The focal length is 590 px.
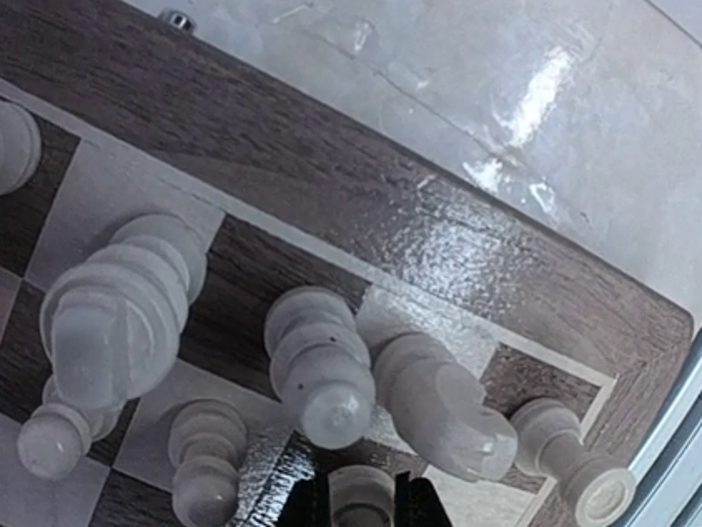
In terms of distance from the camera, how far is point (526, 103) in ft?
0.447

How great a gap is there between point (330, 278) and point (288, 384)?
37 millimetres

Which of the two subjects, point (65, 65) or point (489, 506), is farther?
point (489, 506)

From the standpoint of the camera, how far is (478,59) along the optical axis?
13.2 cm

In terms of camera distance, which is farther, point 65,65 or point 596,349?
point 596,349

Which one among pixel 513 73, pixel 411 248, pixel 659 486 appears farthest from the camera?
pixel 659 486

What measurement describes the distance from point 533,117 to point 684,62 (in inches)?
2.13

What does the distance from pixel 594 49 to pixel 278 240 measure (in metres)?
0.096

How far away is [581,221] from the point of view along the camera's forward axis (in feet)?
0.475

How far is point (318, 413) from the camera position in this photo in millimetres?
71

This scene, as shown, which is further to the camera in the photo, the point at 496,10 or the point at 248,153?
the point at 496,10

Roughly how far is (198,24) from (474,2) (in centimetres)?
6.5

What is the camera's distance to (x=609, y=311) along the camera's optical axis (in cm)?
12.3

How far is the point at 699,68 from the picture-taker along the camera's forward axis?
0.468 ft

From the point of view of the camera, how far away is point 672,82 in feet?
0.466

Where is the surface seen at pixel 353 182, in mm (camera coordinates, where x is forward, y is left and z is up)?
(108, 0, 15)

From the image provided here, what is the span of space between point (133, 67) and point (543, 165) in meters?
0.098

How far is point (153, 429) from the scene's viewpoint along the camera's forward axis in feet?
0.365

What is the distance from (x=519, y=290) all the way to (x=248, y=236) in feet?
0.183

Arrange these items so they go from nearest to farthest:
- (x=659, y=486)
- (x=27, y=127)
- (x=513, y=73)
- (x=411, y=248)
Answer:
1. (x=27, y=127)
2. (x=411, y=248)
3. (x=513, y=73)
4. (x=659, y=486)

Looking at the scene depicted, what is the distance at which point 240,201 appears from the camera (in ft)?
0.347

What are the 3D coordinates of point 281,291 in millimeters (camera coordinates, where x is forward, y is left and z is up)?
(110, 13, -5)

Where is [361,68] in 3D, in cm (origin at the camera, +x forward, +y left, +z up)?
(12.8, -0.2, 4.4)
